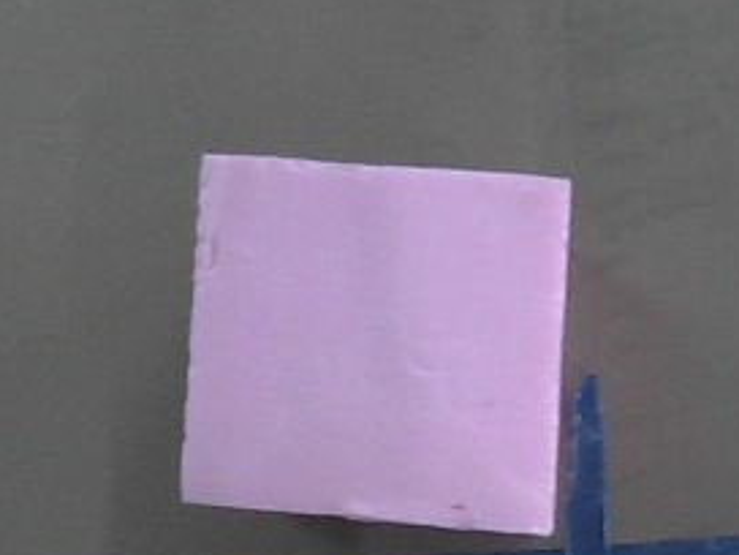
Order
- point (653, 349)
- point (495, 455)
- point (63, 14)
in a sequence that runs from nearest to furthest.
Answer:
point (495, 455) → point (653, 349) → point (63, 14)

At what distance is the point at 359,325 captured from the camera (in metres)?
0.212

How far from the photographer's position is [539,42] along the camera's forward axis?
0.906 ft

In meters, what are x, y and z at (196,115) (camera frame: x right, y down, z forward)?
(-0.037, -0.034, 0.282)

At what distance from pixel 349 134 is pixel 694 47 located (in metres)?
0.076

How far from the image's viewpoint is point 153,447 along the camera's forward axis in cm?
27.3

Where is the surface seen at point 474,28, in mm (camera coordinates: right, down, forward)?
(23, -53, 278)

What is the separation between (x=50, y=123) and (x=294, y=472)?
0.115 m

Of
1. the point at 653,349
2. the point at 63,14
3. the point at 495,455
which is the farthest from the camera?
the point at 63,14

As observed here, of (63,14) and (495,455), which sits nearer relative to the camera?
(495,455)

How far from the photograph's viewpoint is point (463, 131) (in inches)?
10.83

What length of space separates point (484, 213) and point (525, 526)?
0.053m

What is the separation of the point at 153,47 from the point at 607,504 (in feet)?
0.455

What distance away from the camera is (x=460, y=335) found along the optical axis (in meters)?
0.210

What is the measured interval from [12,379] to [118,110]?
0.063m

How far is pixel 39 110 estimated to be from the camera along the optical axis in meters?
0.287

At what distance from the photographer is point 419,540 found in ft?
0.862

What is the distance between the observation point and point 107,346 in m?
0.277

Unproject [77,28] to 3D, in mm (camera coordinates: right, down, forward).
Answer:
(-63, -53, 288)

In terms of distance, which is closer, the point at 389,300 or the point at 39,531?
the point at 389,300

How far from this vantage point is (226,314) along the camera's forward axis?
8.46 inches

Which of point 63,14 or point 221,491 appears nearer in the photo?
point 221,491

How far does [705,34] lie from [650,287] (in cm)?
5.5
